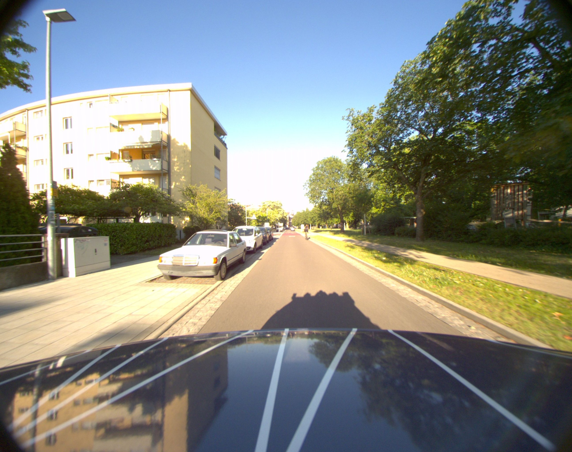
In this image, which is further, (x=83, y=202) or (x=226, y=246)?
(x=83, y=202)

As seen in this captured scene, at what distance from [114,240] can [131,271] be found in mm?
4022

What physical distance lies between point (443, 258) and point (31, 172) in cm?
3993

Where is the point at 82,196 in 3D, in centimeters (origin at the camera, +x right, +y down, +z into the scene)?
(-1244, -192, 1218)

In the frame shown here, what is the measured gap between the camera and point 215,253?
19.6ft

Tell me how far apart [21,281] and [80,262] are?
43.4 inches

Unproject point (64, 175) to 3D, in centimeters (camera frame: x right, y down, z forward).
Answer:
(-2428, -575, 2194)

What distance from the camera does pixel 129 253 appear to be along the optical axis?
9793 millimetres

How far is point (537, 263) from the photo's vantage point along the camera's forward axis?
6.41m

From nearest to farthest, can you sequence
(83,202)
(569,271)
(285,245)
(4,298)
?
(4,298) < (569,271) < (83,202) < (285,245)

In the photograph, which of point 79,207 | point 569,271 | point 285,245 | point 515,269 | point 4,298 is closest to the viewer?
point 4,298

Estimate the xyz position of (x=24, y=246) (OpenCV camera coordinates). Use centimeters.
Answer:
(-685, 48, 524)

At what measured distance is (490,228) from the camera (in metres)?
11.5

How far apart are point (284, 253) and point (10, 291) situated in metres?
9.84

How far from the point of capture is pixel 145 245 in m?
10.7

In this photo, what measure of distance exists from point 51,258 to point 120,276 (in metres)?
1.59

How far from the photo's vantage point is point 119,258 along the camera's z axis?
9.82 metres

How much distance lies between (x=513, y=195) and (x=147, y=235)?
2565 cm

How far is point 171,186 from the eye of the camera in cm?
2010

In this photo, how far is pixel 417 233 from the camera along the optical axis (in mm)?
13498

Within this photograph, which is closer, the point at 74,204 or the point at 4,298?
the point at 4,298

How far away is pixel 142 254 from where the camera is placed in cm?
1065

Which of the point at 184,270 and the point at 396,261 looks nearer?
the point at 184,270
